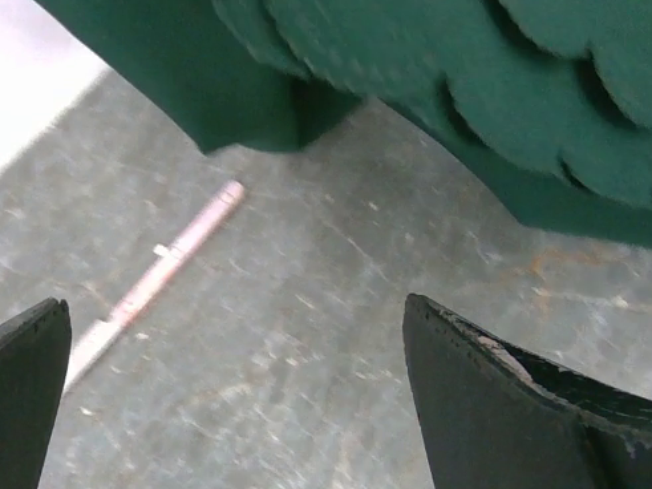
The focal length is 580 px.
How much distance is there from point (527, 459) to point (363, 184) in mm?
253

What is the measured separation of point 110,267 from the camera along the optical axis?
366mm

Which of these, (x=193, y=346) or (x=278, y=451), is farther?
(x=193, y=346)

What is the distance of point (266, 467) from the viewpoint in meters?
0.307

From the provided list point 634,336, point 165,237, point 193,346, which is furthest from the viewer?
point 165,237

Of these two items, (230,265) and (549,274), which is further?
(230,265)

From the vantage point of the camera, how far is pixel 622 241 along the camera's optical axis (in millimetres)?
289

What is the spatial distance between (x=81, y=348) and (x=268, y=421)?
136mm

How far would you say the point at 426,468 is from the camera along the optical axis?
0.289 metres

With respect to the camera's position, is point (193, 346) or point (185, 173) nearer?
point (193, 346)

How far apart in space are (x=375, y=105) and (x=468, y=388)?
25.8 cm

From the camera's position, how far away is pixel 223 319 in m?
0.336

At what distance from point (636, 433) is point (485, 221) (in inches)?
9.77

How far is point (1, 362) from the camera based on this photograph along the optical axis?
99 mm

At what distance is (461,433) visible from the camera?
115 millimetres

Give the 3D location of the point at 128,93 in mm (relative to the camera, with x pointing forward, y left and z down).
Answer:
(400, 144, -110)

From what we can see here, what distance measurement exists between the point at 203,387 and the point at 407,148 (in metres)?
0.180

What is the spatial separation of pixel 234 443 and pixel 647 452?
0.912 feet

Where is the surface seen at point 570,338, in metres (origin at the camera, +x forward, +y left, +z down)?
(0.288, -0.113, 0.044)

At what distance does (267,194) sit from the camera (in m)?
0.349

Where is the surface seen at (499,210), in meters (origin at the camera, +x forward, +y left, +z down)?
(0.311, -0.088, -0.018)

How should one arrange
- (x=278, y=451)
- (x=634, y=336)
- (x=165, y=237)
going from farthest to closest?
(x=165, y=237) → (x=278, y=451) → (x=634, y=336)

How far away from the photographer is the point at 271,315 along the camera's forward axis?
32.9cm
